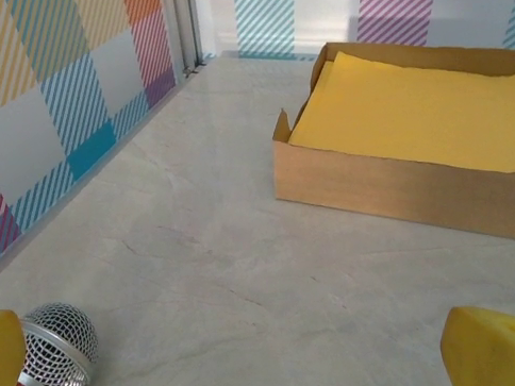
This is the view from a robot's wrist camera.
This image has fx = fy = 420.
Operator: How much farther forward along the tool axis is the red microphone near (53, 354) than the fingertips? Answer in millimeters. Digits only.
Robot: 75
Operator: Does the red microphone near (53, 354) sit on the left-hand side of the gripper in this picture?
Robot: Yes
